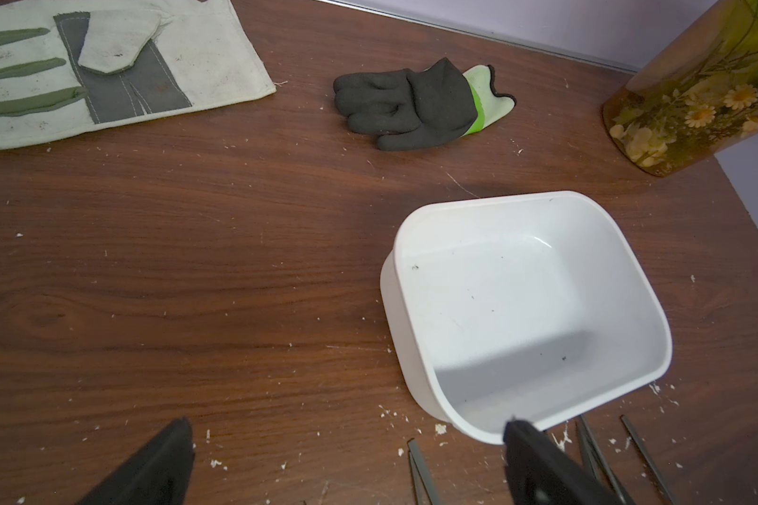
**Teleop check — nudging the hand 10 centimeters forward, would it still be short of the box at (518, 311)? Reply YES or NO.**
YES.

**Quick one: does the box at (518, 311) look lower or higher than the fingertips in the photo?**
Higher.

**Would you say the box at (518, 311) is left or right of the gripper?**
Right.

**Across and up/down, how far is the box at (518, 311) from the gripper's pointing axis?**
Right by 17.3 centimeters / down by 10.8 centimeters.

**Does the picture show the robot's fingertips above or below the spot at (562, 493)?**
Above.

